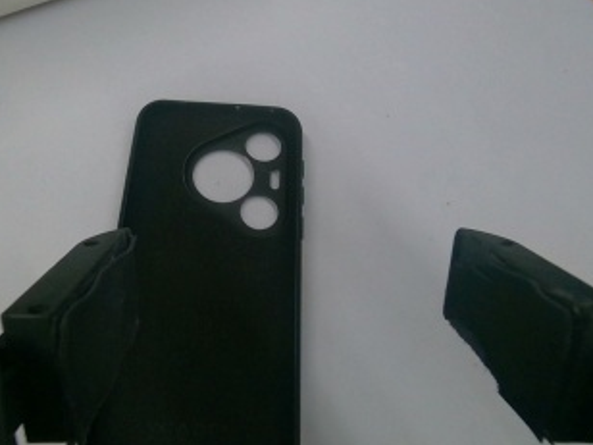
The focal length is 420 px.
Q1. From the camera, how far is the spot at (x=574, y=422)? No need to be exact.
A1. 3 in or so.

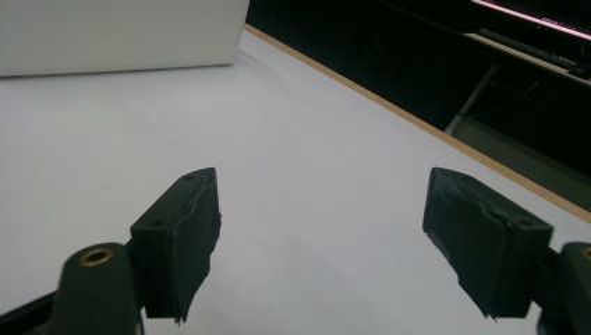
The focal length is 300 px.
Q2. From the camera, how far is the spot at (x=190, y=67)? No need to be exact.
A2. 15 in or so.

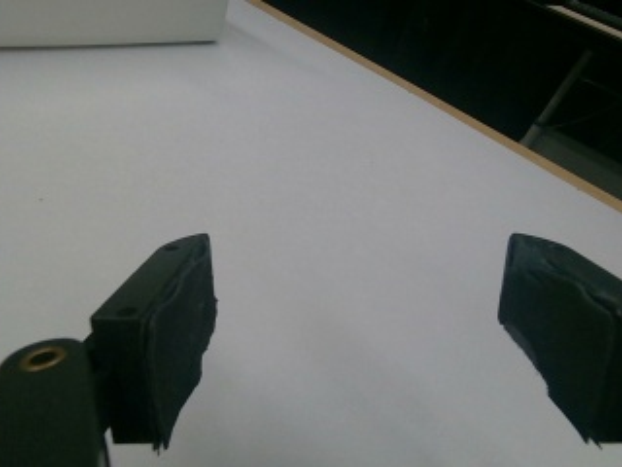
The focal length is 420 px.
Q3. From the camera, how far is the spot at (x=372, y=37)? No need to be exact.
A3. 60 in or so.

